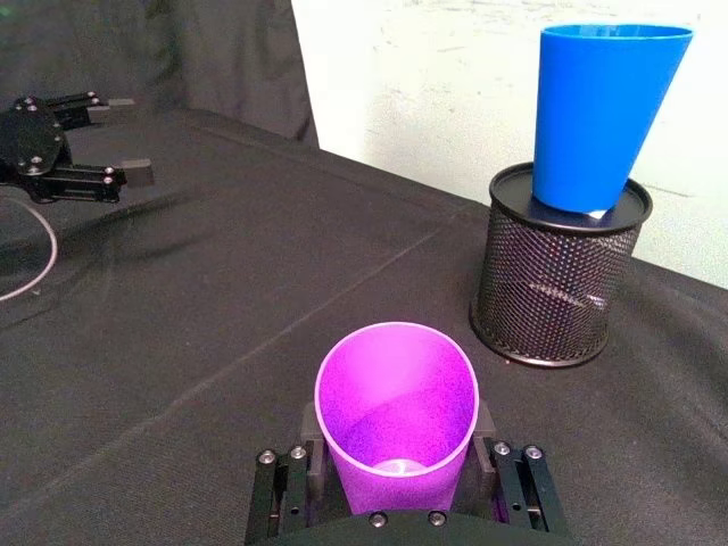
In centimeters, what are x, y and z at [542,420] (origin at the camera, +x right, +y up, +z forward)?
(9.7, -7.9, 24.0)

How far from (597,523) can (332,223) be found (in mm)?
313

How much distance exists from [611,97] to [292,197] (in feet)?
1.109

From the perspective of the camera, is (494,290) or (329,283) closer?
(494,290)

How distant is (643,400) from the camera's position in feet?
0.809

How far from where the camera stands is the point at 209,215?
451 mm

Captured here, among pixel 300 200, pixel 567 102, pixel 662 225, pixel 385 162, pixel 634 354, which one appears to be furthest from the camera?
pixel 385 162

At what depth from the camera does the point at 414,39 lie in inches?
29.12

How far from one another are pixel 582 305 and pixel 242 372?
0.203 m

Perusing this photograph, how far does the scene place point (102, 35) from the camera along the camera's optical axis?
26.34 inches

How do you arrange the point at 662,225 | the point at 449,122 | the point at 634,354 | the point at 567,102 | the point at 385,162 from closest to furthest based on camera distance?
the point at 567,102
the point at 634,354
the point at 662,225
the point at 449,122
the point at 385,162

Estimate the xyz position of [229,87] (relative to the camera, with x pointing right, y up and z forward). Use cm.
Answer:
(-24.3, 34.0, 81.1)

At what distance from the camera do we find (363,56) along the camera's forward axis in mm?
840

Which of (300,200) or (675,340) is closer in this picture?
(675,340)

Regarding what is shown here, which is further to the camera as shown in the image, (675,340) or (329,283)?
(329,283)

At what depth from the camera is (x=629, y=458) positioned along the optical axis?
21.9 cm

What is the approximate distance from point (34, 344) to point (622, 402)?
14.75 inches

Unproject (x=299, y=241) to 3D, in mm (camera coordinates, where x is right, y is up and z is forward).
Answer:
(-57, 29, 404)

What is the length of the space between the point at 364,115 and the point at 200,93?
0.313 metres

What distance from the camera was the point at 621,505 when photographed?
0.659ft

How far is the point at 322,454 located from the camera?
14.1 cm

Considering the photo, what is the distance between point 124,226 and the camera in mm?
435

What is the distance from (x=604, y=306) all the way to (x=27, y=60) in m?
0.783
